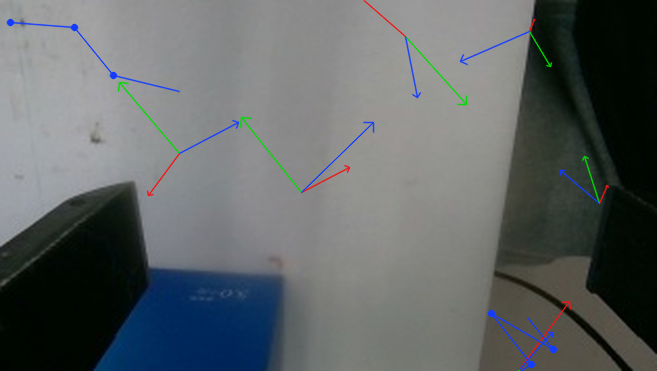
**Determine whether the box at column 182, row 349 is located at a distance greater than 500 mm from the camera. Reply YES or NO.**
NO

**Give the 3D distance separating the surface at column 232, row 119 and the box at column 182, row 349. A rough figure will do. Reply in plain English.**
From the surface at column 232, row 119 to the box at column 182, row 349 it is 132 mm.

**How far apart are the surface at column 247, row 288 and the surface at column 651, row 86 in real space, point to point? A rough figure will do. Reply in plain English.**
The Euclidean distance from the surface at column 247, row 288 to the surface at column 651, row 86 measures 313 mm.

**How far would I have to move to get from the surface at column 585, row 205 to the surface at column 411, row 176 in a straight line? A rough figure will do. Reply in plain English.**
In the real scene, the surface at column 585, row 205 and the surface at column 411, row 176 are separated by 184 mm, point to point.

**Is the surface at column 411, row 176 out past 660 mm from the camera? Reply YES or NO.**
NO

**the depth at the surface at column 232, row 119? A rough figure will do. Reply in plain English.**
The camera's distance to the surface at column 232, row 119 comes out to 273 mm.

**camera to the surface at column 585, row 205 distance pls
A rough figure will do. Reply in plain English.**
The camera is separated from the surface at column 585, row 205 by 374 mm.

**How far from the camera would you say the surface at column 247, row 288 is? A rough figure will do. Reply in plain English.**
From the lens, the surface at column 247, row 288 is about 284 mm away.

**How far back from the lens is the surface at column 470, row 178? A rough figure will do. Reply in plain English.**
Looking through the camera, the surface at column 470, row 178 is about 286 mm away.

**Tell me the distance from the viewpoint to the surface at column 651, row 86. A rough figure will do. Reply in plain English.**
In camera coordinates, the surface at column 651, row 86 has a depth of 322 mm.

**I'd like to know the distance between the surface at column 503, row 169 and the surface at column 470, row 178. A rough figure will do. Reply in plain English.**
The straight-line distance between the surface at column 503, row 169 and the surface at column 470, row 178 is 21 mm.

